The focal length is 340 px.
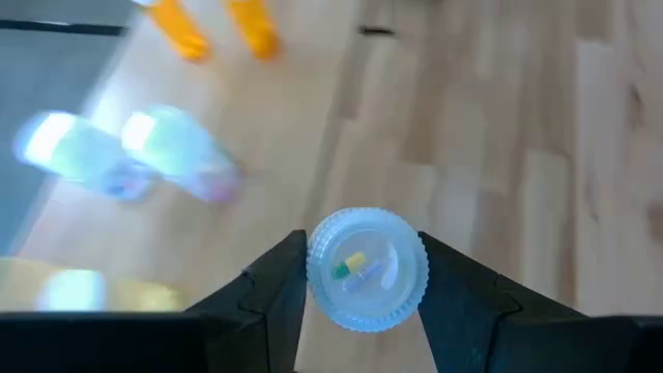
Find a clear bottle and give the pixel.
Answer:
(367, 268)

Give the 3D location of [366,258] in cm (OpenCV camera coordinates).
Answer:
(0.9, 1.8, 8.9)

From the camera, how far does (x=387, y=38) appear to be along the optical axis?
418mm

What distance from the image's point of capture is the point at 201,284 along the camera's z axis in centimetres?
19.4

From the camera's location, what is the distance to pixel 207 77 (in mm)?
251

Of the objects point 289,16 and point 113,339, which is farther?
point 289,16

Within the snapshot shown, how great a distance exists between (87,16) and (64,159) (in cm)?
230.1

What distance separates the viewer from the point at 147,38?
11.01 inches

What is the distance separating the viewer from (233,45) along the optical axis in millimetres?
258

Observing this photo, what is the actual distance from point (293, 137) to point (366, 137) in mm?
170

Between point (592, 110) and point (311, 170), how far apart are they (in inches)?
12.37

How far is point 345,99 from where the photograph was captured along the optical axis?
1.304 feet

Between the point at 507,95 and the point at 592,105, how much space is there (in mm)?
81

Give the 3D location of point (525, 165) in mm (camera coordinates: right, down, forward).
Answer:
(190, -24, 331)

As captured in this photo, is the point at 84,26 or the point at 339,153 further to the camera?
the point at 84,26

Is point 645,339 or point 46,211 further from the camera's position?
point 46,211

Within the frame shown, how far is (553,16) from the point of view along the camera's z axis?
1.266 ft

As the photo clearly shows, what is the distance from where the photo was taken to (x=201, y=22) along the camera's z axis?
27.4 cm
